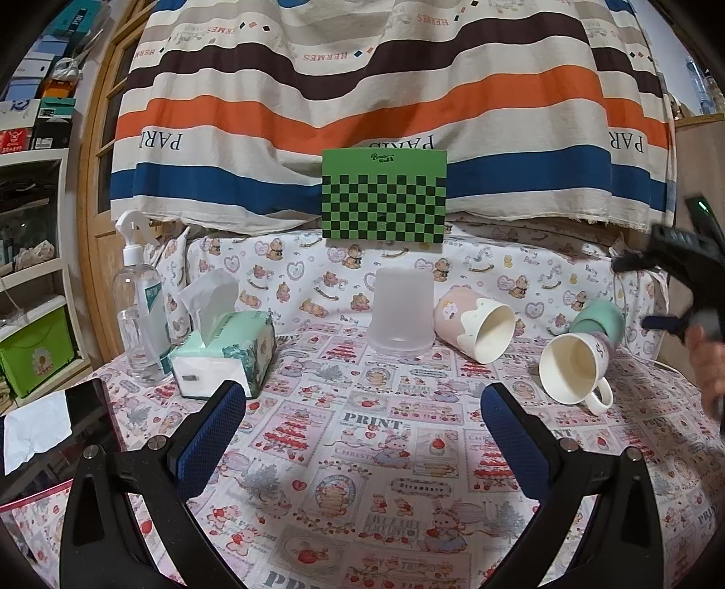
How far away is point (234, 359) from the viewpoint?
0.247 meters

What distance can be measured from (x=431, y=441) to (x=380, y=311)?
18.9 centimetres

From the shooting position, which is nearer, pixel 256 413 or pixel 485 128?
pixel 256 413

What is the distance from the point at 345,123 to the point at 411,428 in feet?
1.479

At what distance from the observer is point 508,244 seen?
1.308 ft

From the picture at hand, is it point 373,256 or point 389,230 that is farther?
point 373,256

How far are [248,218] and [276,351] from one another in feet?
0.759

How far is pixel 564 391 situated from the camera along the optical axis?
25.2cm

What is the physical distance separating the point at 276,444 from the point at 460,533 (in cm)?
15.9

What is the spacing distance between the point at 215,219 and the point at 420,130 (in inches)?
15.55

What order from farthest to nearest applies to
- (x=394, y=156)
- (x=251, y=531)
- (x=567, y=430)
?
(x=394, y=156) → (x=567, y=430) → (x=251, y=531)

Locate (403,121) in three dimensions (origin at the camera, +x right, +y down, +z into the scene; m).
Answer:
(0.074, -0.322, 0.416)

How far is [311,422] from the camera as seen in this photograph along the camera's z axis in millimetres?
236

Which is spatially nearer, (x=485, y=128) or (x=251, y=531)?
(x=251, y=531)

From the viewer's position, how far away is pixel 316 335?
41.9cm

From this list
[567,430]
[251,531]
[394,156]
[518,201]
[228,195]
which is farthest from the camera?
[228,195]

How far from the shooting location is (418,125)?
1.385 feet

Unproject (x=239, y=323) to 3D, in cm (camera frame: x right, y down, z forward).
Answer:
(-14.2, 2.4, 30.3)

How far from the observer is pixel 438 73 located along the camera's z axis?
0.363 meters

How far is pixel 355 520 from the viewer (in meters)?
0.140

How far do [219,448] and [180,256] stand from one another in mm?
491

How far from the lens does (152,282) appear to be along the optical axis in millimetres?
254

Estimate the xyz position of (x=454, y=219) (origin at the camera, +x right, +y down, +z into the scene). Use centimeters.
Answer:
(17.2, -15.4, 48.1)
